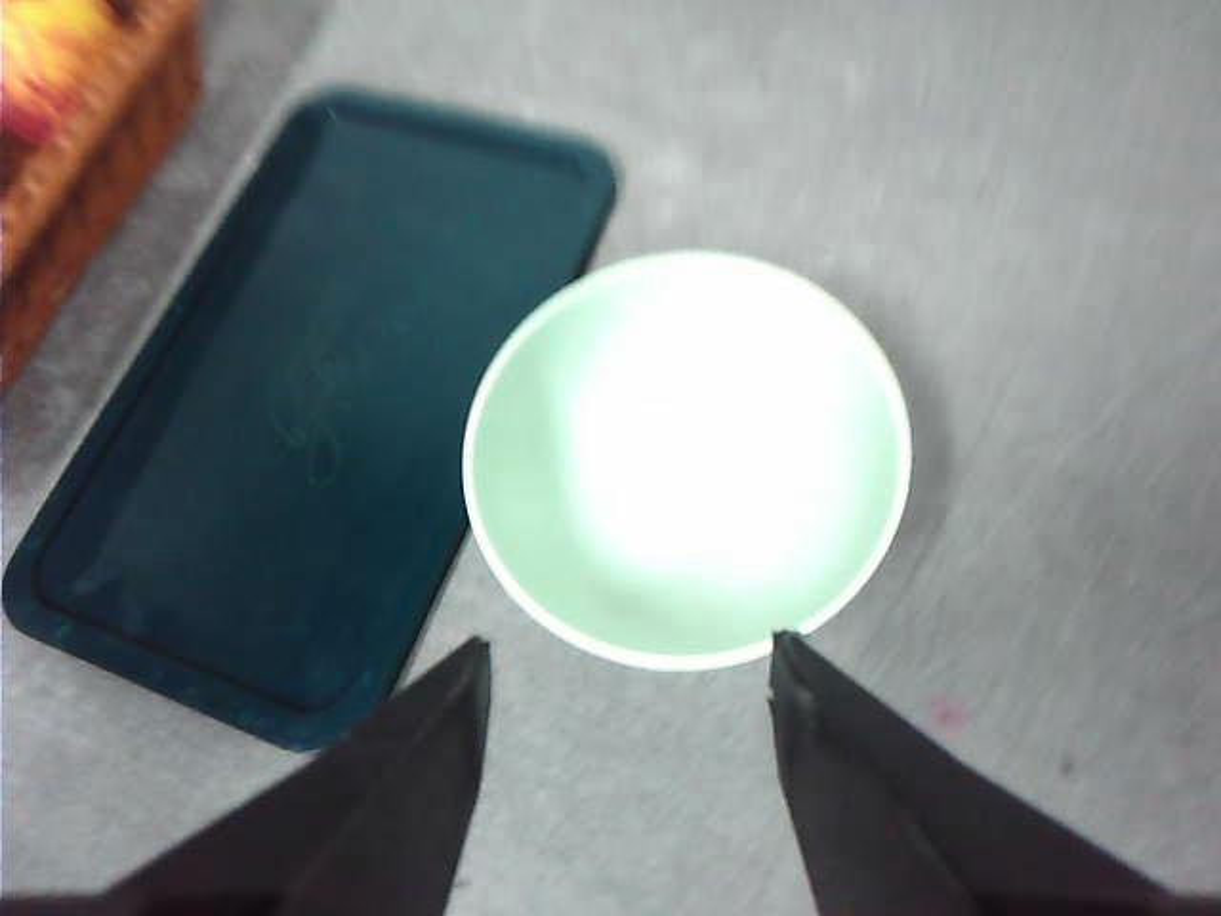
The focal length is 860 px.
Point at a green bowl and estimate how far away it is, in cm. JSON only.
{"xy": [689, 443], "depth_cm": 32.4}
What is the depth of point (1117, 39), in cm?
36.4
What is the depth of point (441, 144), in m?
0.384
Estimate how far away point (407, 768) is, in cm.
8.8
